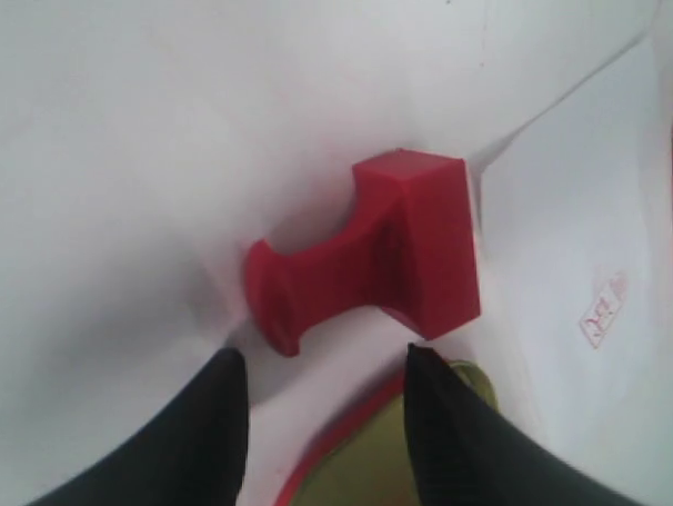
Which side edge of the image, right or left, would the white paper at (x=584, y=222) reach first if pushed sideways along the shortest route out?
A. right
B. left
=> A.
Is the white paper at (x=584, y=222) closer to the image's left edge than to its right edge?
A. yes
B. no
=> B.
